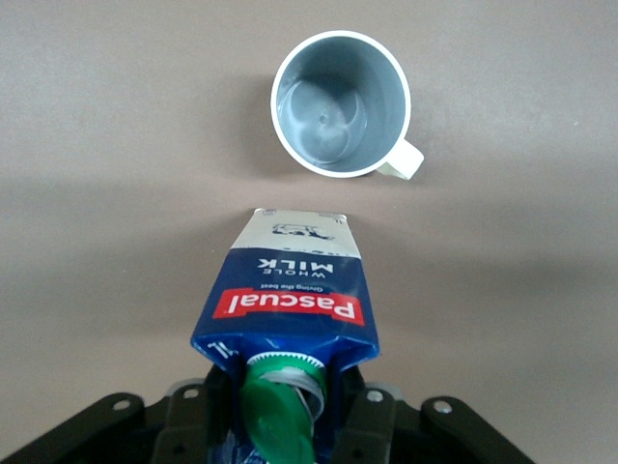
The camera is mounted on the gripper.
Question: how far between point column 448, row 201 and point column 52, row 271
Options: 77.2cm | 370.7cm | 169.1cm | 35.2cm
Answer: 35.2cm

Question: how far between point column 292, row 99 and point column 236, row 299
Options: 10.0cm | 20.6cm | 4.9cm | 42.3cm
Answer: 20.6cm

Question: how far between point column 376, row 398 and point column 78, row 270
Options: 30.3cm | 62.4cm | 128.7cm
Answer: 30.3cm

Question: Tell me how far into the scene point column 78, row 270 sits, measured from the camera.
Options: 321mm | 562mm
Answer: 321mm

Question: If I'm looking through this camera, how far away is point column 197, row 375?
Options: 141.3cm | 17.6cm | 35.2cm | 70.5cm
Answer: 35.2cm

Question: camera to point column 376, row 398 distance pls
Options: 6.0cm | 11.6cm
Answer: 11.6cm

